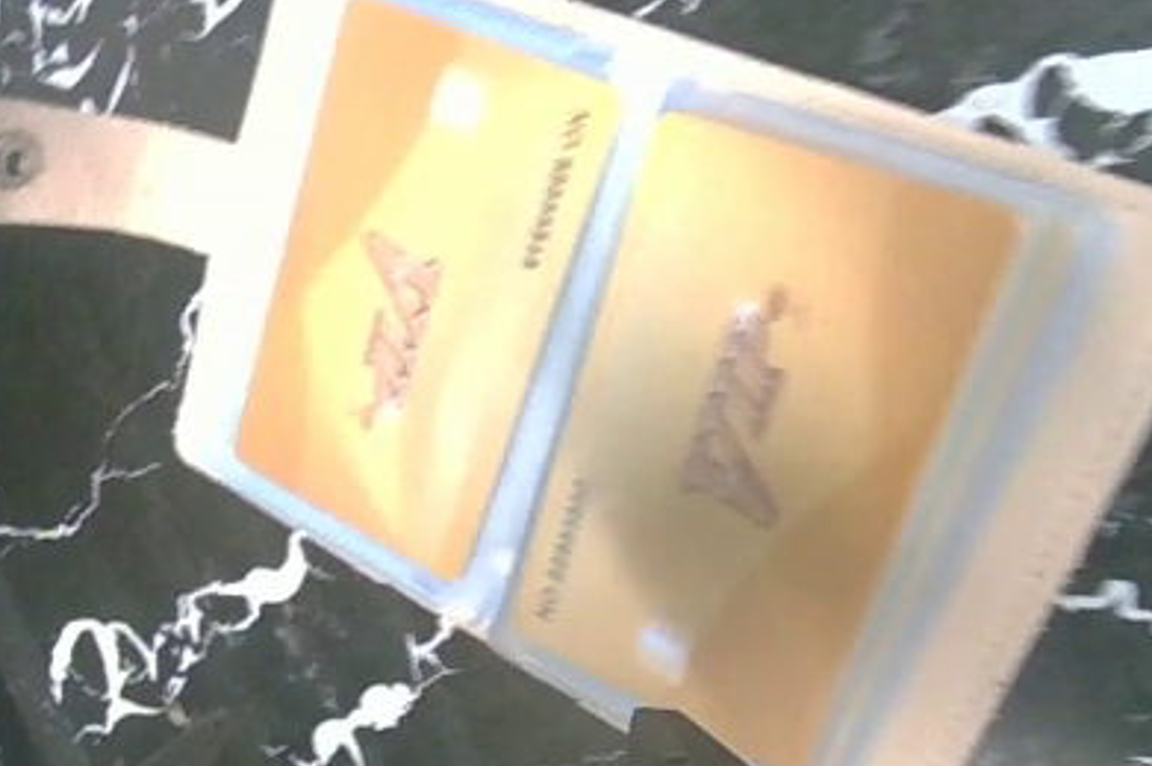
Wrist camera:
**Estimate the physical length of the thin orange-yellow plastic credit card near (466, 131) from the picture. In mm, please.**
Maybe 84 mm.

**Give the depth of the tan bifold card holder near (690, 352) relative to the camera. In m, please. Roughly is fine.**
Looks like 0.19 m.

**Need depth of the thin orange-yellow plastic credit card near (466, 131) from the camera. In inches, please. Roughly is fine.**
Close to 8 in.

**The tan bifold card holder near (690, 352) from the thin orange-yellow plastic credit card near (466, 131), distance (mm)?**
53 mm

